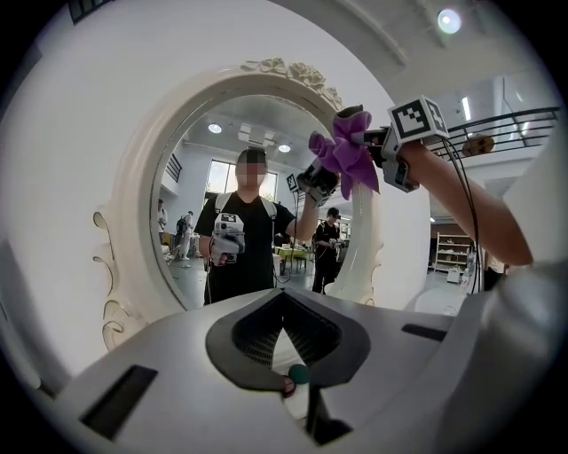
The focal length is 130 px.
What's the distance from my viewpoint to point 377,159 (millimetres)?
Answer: 236 mm
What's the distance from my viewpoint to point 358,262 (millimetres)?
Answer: 308 mm
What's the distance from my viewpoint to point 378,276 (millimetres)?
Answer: 341 mm
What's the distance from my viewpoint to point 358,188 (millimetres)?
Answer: 343 mm
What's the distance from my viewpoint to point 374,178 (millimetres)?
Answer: 272 mm
